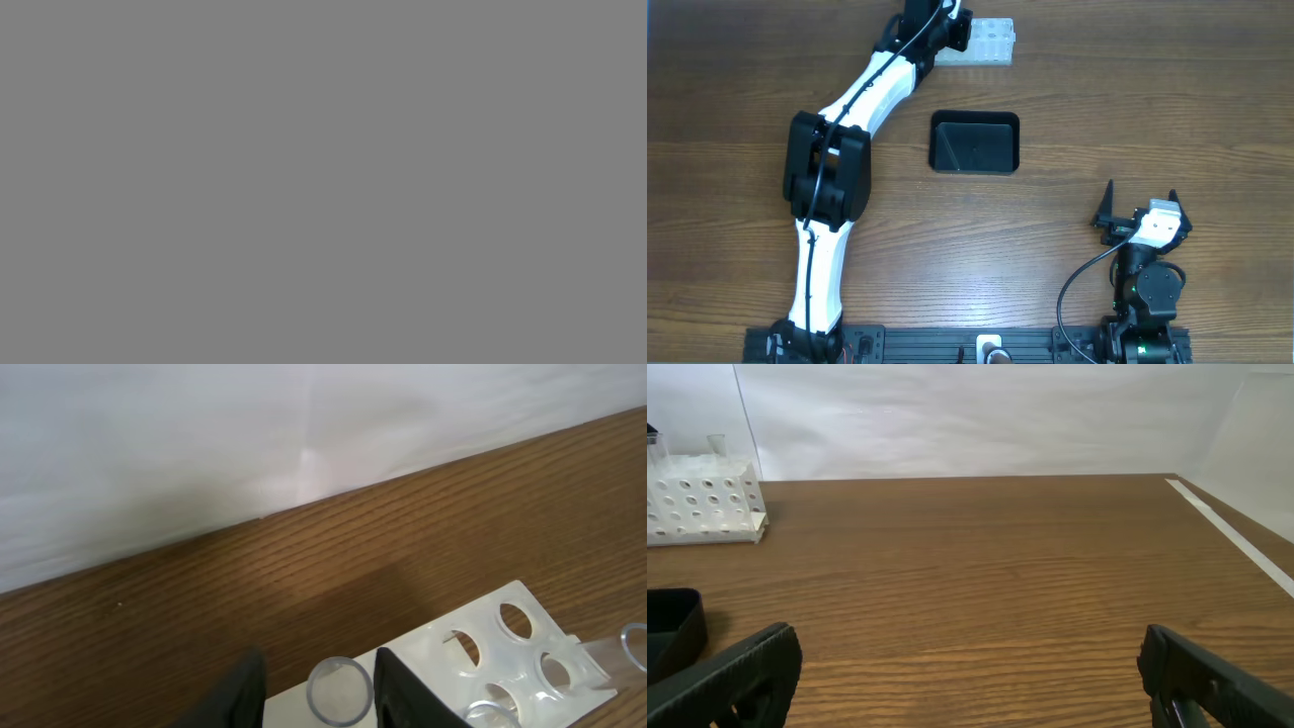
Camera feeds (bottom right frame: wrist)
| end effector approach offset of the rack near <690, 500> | 0.28 m |
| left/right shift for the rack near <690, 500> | 0.31 m to the left |
